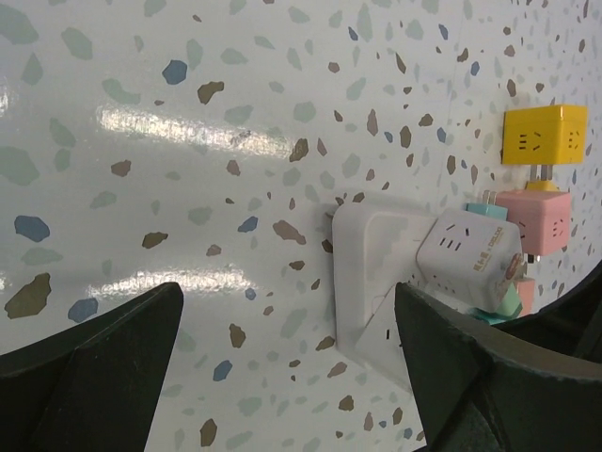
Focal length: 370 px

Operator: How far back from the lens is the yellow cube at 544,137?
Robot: 368mm
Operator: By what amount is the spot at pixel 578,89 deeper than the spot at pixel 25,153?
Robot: 309mm
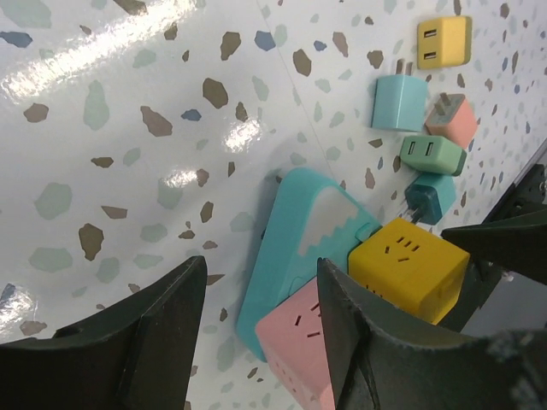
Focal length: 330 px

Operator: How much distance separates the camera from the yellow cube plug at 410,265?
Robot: 223mm
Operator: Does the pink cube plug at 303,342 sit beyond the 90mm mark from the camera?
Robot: yes
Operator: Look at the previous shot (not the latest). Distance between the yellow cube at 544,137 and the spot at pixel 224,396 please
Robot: 382mm
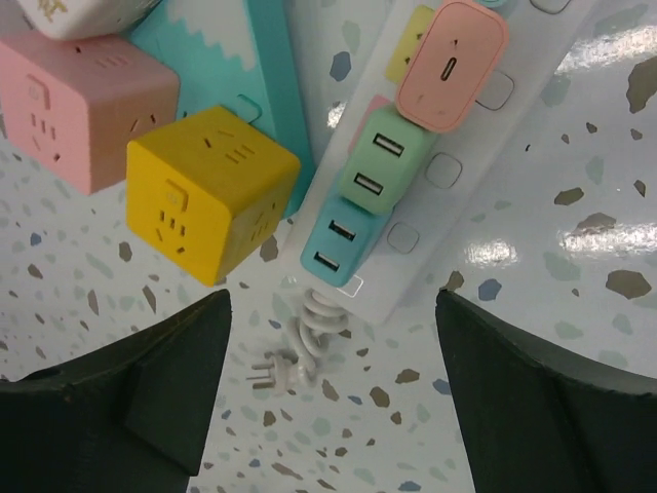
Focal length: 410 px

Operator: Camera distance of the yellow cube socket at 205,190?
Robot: 170mm
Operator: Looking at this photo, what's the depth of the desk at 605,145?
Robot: 198mm
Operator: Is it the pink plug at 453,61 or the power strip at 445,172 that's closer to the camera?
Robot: the pink plug
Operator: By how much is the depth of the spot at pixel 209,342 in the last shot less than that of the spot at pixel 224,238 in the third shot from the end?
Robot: 118mm
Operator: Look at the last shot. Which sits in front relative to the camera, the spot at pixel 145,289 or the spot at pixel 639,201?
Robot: the spot at pixel 639,201
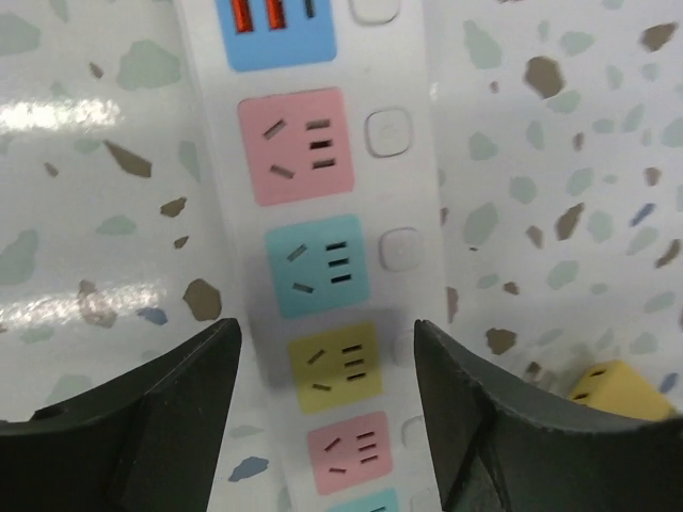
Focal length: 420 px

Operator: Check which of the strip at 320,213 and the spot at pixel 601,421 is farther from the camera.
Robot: the strip at 320,213
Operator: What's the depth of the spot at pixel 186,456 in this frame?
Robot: 97mm
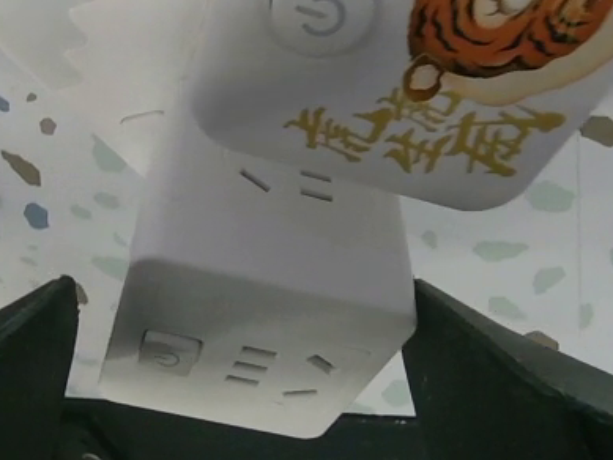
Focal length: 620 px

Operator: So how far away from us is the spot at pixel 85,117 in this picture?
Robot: 160mm
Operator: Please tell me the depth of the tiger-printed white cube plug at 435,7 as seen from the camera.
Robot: 76mm
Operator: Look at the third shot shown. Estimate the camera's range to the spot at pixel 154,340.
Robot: 97mm
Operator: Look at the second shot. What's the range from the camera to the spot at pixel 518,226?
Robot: 203mm
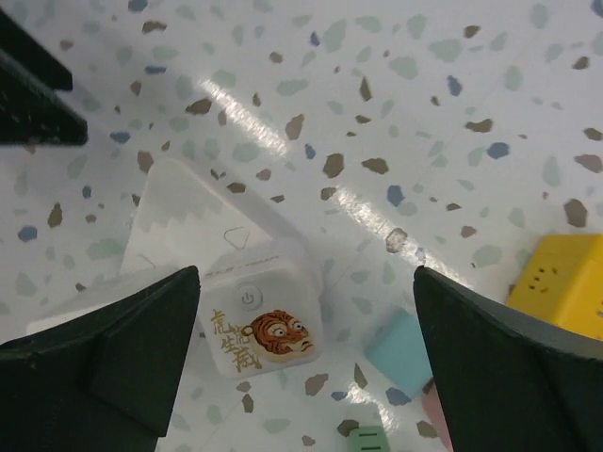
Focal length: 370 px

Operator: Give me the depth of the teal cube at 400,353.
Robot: 244mm
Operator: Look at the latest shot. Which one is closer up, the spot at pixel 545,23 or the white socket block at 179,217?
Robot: the white socket block at 179,217
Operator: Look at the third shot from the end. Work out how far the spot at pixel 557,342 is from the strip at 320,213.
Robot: 161mm
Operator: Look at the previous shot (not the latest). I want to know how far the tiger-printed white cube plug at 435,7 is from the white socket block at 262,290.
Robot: 63mm
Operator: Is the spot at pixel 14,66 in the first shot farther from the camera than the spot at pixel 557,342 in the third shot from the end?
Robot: no
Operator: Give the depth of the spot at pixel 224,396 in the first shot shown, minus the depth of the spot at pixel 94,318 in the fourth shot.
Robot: 95mm
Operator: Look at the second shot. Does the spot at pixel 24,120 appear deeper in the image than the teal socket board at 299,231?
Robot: no
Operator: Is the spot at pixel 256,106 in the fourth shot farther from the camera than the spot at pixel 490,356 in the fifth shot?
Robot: yes
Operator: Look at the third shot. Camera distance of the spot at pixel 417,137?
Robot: 153mm
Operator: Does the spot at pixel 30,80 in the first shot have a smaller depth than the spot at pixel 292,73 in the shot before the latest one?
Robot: no
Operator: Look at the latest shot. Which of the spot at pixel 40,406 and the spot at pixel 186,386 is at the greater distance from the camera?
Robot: the spot at pixel 186,386
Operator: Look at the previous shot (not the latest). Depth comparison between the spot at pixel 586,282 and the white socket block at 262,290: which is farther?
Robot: the spot at pixel 586,282
